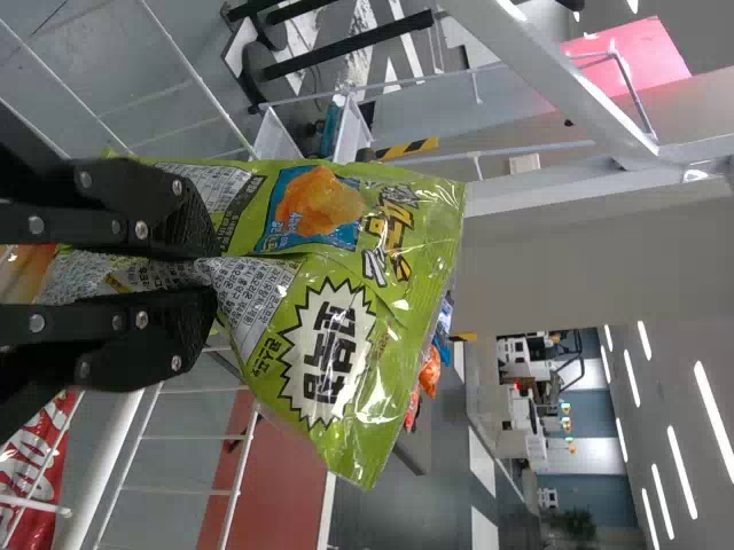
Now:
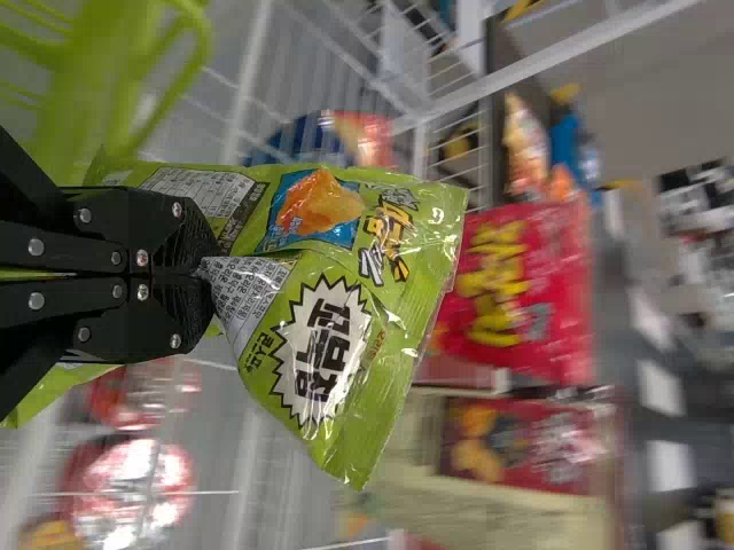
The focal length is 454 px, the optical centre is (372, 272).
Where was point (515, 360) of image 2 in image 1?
out of view
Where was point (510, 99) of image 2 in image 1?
hidden
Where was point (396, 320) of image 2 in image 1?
moved
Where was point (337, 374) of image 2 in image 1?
moved
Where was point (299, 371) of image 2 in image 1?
moved
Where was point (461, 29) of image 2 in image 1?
[337, 152]
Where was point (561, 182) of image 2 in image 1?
hidden
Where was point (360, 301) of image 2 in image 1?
moved
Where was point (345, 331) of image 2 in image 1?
moved
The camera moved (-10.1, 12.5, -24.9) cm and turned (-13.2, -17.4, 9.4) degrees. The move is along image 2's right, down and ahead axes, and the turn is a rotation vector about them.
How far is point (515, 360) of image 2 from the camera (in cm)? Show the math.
Match in image 1: out of view, so can't triangulate
Depth by eye ≈ 35.8 cm
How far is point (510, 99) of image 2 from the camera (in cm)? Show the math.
Match in image 1: hidden, so can't triangulate
Depth by eye ≈ 132.8 cm
